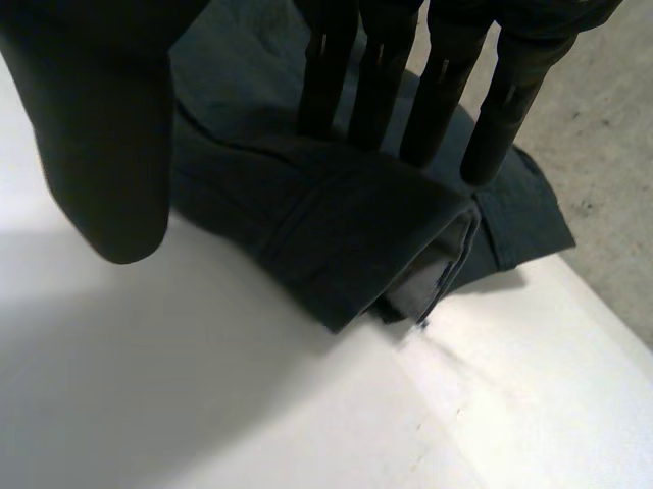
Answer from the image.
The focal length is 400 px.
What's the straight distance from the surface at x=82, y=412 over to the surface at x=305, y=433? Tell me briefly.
6.7 centimetres or so.

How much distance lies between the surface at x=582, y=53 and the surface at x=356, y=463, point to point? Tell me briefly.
roughly 66.2 centimetres

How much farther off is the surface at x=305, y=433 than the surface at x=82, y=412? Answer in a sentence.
The surface at x=305, y=433 is farther by 2.9 centimetres.

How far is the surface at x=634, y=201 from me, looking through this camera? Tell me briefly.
About 55.0 centimetres from the camera.

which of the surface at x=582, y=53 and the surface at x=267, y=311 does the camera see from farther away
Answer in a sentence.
The surface at x=582, y=53 is farther.

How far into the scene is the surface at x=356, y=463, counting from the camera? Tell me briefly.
Somewhere near 13.4 centimetres.

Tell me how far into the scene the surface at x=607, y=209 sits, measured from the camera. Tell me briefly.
56.9 centimetres.

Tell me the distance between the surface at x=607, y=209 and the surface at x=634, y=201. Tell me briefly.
Approximately 3.2 centimetres.

